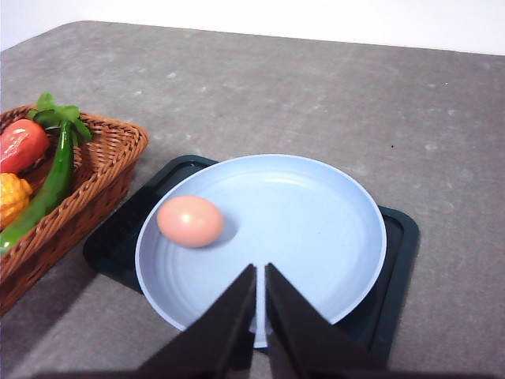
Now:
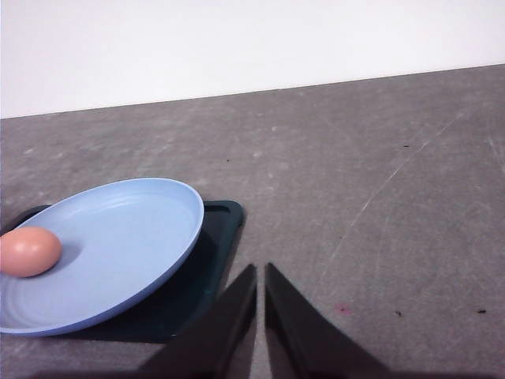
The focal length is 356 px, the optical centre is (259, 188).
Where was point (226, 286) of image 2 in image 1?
[399, 335]
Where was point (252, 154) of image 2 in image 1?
[424, 145]
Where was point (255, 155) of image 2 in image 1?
[427, 147]
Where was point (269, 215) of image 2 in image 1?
[450, 245]
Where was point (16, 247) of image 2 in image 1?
[181, 217]
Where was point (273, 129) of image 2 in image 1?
[450, 113]
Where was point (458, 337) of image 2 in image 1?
out of view
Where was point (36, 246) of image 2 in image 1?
[201, 221]
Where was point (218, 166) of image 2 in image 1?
[380, 153]
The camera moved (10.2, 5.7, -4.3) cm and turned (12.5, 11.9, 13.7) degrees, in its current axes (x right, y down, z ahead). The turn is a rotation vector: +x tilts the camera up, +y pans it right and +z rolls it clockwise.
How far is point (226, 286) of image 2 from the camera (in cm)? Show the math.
In image 1: (399, 335)
Lens distortion: small
Without the rotation = (399, 335) rotated by (-12.5, -11.9, -13.7) degrees = (370, 389)
Shift in x = 370 - 226 = 144 px
Pixels from centre = 370 - 259 = 111 px
Depth = (focal length × move right - pixels from centre × move ahead) / shift = (356 × 10.2 - 111 × (-4.3)) / 144 = (3631.2 - (-477.3)) / 144 = 4108.5 / 144 = 28.5 cm
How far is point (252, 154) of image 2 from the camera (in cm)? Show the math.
In image 1: (424, 145)
Lens distortion: small
Without the rotation = (424, 145) rotated by (-12.5, -11.9, -13.7) degrees = (335, 196)
Shift in x = 335 - 252 = 83 px
Pixels from centre = 335 - 259 = 76 px
Depth = (focal length × move right - pixels from centre × move ahead) / shift = (356 × 10.2 - 76 × (-4.3)) / 83 = (3631.2 - (-326.8)) / 83 = 3958 / 83 = 47.7 cm
